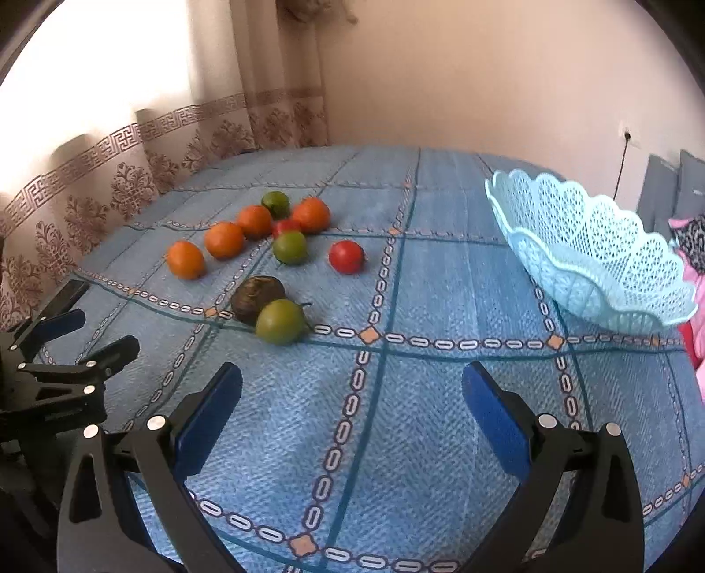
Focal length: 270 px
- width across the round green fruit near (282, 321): 29 mm
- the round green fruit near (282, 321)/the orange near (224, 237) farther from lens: the orange
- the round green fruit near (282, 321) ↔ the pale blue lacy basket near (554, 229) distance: 275 mm
